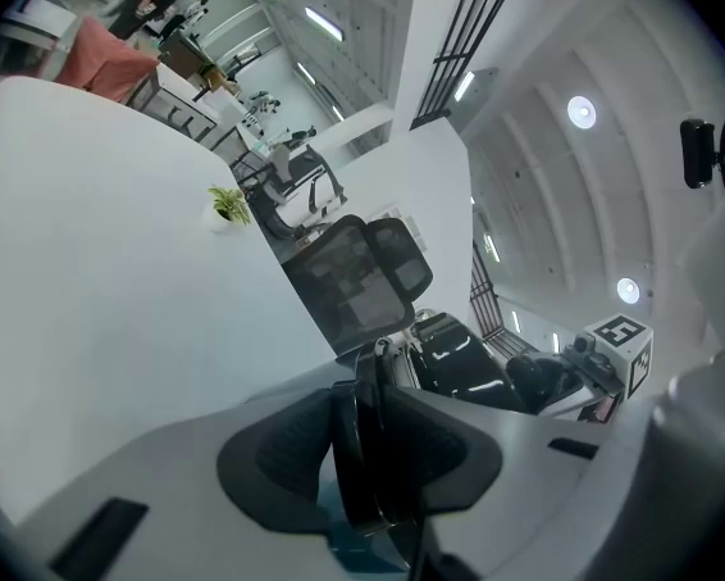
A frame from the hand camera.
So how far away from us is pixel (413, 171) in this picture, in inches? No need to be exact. I'd estimate 127 inches.
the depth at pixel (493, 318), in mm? Somewhere near 5157 millimetres.
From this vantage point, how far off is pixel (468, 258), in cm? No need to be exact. Roughly 357 centimetres from the viewpoint.
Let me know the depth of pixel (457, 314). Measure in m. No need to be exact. It's 3.86 metres away.
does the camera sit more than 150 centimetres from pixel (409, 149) Yes.
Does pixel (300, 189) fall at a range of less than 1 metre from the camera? No.
